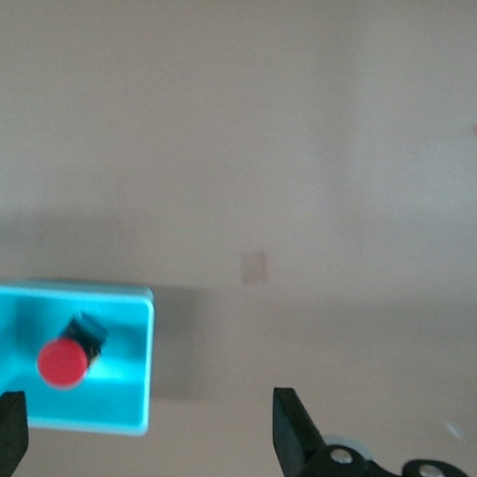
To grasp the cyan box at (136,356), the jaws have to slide left.
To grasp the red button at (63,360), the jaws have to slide left.
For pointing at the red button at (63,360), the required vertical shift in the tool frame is down.
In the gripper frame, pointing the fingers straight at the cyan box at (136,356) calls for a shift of 29 mm left and 65 mm down.
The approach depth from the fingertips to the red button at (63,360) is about 145 mm.
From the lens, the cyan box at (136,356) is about 393 mm away.
